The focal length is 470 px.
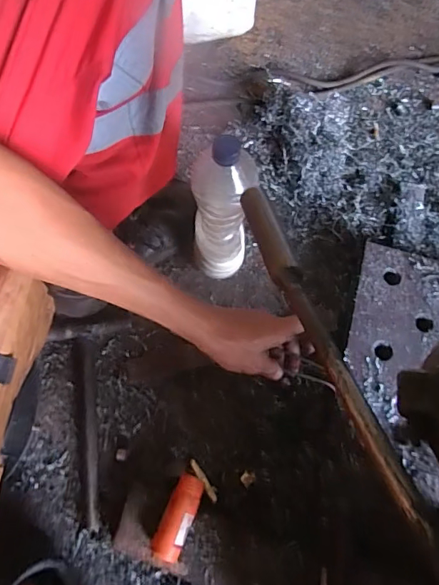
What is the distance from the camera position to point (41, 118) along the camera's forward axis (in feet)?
1.358

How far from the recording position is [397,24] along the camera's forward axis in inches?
37.56

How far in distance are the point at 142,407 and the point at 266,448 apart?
0.181 meters

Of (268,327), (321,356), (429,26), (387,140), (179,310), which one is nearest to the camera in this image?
(321,356)

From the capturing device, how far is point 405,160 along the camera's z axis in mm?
836

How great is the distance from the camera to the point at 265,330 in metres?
0.505

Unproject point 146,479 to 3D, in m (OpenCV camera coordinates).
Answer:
(-0.094, 0.236, 0.673)

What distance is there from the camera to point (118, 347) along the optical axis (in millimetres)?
741

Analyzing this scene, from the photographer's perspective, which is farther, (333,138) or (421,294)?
(333,138)

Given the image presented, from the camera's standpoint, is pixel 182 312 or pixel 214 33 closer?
pixel 182 312

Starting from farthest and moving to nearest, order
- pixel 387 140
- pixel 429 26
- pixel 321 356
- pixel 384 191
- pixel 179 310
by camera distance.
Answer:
pixel 429 26, pixel 387 140, pixel 384 191, pixel 179 310, pixel 321 356

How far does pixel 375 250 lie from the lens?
2.324 ft

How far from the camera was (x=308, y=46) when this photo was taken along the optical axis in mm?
929

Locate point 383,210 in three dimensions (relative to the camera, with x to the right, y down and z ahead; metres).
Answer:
(0.269, -0.135, 0.762)

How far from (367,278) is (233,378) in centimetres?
24.4

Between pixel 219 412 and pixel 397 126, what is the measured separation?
0.613 meters

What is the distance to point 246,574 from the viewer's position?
618 millimetres

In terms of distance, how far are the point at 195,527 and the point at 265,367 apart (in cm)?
24.5

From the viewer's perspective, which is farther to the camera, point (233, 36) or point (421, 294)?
point (233, 36)

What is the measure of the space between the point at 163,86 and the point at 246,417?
462 millimetres

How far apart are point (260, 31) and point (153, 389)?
749 millimetres

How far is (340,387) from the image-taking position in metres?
0.307

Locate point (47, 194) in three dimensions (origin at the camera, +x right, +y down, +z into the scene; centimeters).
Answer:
(-13.4, -7.7, 36.4)
